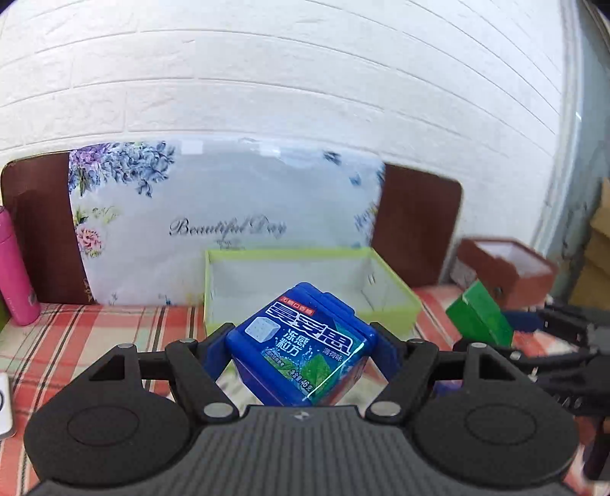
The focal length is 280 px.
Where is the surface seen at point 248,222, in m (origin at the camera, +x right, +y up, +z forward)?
(-0.077, 0.053, 0.410)

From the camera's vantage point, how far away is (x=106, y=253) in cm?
36.0

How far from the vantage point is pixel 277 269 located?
0.454 meters

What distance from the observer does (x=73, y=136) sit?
287mm

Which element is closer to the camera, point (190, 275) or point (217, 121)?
point (217, 121)

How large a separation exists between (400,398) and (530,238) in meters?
0.995

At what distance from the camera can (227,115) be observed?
0.353 metres

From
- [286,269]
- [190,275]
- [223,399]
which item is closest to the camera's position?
[223,399]

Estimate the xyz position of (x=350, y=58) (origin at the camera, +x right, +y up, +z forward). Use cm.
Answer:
(7.7, 30.9, 35.4)

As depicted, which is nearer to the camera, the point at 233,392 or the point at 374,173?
the point at 233,392

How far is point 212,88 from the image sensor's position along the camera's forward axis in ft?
1.076

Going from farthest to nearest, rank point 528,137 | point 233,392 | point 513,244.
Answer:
point 513,244, point 528,137, point 233,392

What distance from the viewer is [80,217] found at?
12.61 inches

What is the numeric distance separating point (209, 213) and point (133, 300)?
204 mm

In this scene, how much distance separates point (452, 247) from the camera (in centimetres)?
59.7

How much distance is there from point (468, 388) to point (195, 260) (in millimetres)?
410

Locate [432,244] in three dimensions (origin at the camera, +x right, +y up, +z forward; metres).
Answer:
(0.271, 0.028, 0.540)

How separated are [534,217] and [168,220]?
994 mm

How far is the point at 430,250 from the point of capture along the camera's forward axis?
0.545m

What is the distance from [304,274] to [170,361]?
391mm

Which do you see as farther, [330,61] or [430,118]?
[430,118]

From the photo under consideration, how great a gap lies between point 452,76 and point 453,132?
11.6cm

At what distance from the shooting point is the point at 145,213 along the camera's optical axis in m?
0.356
